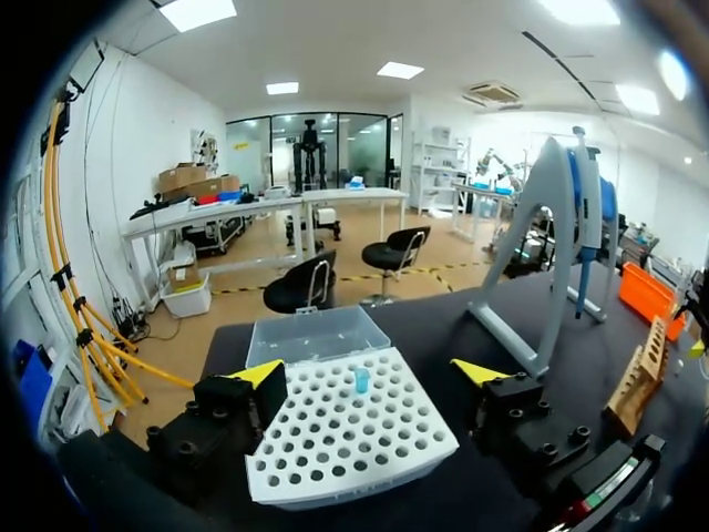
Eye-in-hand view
In this image, the depth of the white tip box at x=332, y=433 is roughly 0.12 metres.
In this image, the depth of point x=384, y=124 is roughly 4.99 metres.
In this image, the depth of point x=522, y=357 is roughly 0.24 metres.
In this image, the depth of point x=485, y=310 is roughly 0.33 metres.
In this image, the depth of point x=464, y=277 is roughly 2.12 metres.
